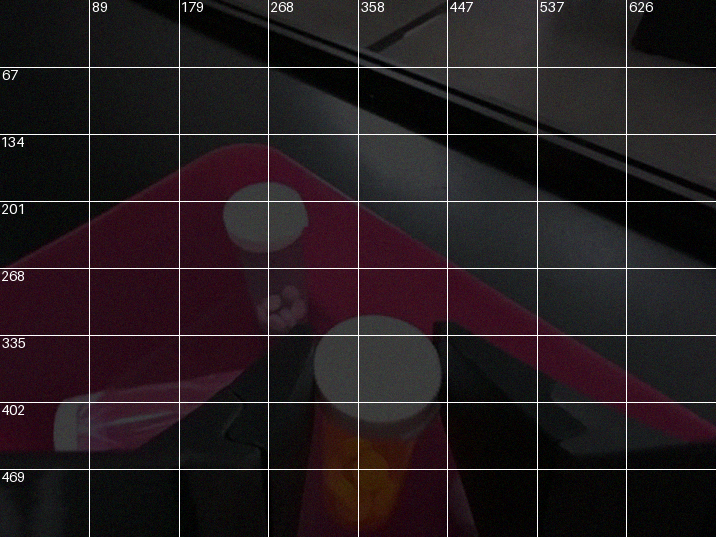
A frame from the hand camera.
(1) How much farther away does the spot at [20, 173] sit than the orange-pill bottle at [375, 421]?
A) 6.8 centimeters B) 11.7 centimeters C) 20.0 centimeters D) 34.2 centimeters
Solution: C
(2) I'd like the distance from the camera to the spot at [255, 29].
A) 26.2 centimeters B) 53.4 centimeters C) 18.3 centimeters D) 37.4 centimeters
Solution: D
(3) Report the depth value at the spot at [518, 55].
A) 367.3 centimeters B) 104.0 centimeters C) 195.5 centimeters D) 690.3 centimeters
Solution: C
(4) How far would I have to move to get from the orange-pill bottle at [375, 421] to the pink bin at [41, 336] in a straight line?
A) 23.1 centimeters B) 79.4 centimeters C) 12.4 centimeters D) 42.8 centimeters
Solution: C
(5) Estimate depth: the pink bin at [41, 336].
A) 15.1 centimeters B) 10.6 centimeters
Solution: A
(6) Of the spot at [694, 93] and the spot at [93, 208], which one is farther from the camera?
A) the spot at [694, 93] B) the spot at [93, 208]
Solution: A
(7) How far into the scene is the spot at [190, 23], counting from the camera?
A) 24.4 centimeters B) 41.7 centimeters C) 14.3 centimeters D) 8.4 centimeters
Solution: B
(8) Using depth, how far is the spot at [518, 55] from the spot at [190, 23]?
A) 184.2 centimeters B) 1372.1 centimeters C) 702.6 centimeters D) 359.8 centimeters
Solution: A
